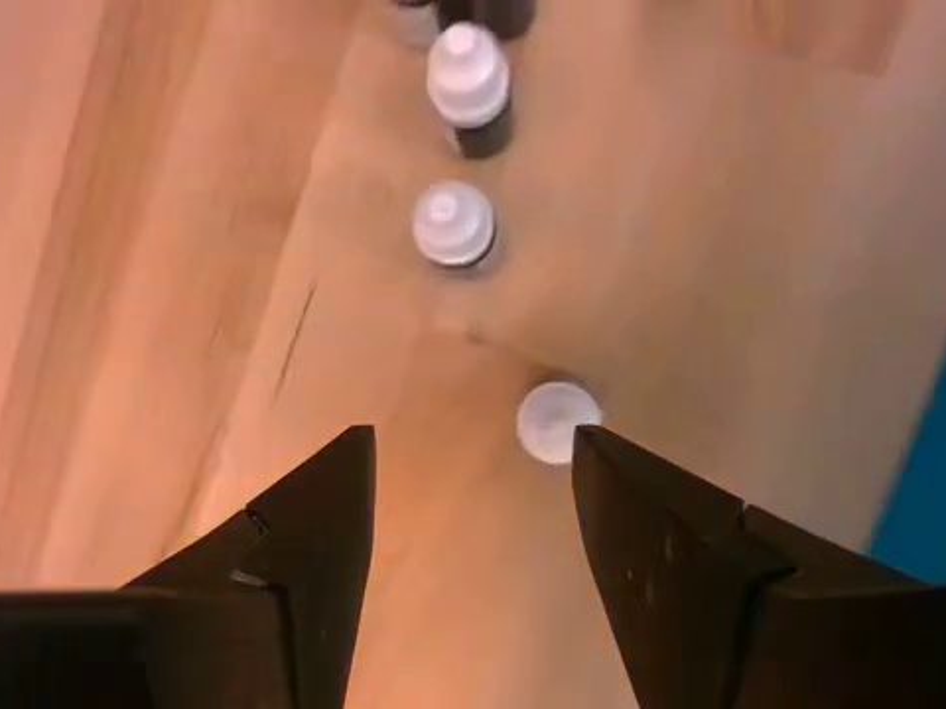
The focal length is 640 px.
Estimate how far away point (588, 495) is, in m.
0.10
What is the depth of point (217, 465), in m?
0.18
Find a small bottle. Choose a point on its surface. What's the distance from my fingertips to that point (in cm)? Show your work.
Where the fingertips would meet: at (488, 463), depth ≈ 10.9 cm
Small bottle: at (466, 79), depth ≈ 13.3 cm
Forward = object depth - fingertip depth = 13.3 - 10.9 = 2.4 cm
Right of the fingertips ≈ -0.2 cm
Down from the fingertips ≈ -7.5 cm
Distance = √(forward² + right² + down²) = √(2.4² + (-0.2)² + (-7.5)²) = 7.9 cm
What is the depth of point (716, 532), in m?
0.07
